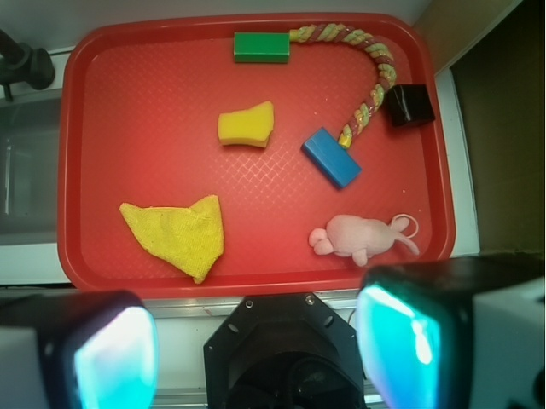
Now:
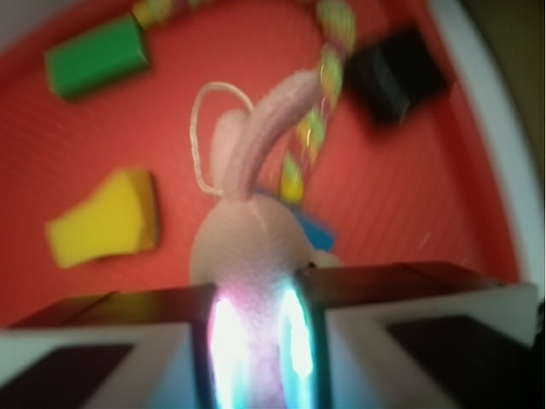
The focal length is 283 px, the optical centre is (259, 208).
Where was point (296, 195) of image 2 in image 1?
[347, 145]
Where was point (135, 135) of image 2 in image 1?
[270, 92]
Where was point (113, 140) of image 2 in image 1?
[258, 90]
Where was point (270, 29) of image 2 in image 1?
[354, 64]
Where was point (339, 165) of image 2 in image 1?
[370, 140]
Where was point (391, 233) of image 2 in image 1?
[387, 181]
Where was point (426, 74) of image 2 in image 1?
[424, 107]
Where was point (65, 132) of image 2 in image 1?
[231, 77]
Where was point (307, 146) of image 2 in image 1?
[358, 124]
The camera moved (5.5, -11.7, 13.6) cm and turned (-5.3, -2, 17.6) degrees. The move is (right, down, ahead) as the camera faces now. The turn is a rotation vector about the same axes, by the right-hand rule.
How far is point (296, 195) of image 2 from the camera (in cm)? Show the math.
Same point in image 1: (347, 145)
Lens distortion: small
With the camera's turn undone = (347, 145) rotated by (5.3, 2, -17.6) degrees = (332, 90)
Parallax in y = 90 - 195 = -105 px
Pixels from centre = 90 - 208 = -118 px
Depth = (focal length · move down - pixels from centre · move ahead) / parallax = (283 · (-11.7) - (-118) · 13.6) / (-105) = (-3311.1 - (-1604.8)) / (-105) = -1706.3 / (-105) = 16.3 cm
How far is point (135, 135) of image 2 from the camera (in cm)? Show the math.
Same point in image 1: (270, 92)
Lens distortion: small
With the camera's turn undone = (270, 92) rotated by (5.3, 2, -17.6) degrees = (239, 61)
Parallax in x = 239 - 135 = 104 px
Pixels from centre = 239 - 259 = -20 px
Depth = (focal length · move right - pixels from centre · move ahead) / parallax = (283 · 5.5 - (-20) · 13.6) / 104 = (1556.5 - (-272)) / 104 = 1828.5 / 104 = 17.6 cm
